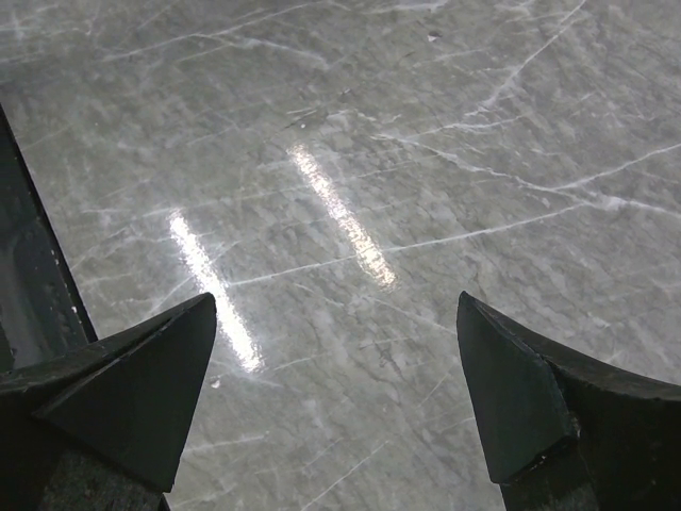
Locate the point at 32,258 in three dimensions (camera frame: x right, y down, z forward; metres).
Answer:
(-0.296, 0.004, 0.387)

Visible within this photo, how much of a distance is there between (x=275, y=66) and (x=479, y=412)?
1.320 feet

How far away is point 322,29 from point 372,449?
403 mm

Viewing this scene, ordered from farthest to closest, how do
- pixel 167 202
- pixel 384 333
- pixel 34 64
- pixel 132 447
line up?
pixel 34 64 → pixel 167 202 → pixel 384 333 → pixel 132 447

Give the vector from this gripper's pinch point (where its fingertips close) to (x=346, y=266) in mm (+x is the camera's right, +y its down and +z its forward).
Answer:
(3, -7, 207)

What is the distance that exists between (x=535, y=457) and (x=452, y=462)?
0.248 m

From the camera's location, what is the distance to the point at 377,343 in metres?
0.335

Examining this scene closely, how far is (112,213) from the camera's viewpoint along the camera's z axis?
0.395 m

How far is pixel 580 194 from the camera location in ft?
1.167

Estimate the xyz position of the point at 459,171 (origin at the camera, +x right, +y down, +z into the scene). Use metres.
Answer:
(0.098, -0.073, 0.372)

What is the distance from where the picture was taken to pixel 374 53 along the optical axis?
0.420m

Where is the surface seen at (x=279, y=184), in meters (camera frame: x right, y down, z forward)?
(-0.064, -0.063, 0.386)

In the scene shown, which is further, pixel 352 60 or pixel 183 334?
pixel 352 60

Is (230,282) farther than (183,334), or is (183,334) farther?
(230,282)

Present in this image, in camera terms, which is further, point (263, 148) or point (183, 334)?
point (263, 148)

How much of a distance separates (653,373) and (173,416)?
34.1cm

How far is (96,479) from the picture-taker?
0.267 feet

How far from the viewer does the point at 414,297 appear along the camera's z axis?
343mm

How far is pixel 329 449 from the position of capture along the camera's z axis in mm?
315

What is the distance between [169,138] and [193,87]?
0.203 ft

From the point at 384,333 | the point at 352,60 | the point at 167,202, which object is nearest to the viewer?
the point at 384,333

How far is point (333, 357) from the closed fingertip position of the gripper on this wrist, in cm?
19.7

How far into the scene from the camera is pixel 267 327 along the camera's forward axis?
13.69 inches

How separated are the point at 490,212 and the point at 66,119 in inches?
17.21

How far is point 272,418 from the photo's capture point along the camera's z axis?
1.070 ft

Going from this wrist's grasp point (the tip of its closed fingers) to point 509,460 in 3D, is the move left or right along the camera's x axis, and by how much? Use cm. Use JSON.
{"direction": "right", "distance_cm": 4.4}

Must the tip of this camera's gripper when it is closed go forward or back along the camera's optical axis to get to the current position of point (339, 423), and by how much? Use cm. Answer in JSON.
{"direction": "forward", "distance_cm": 17.1}
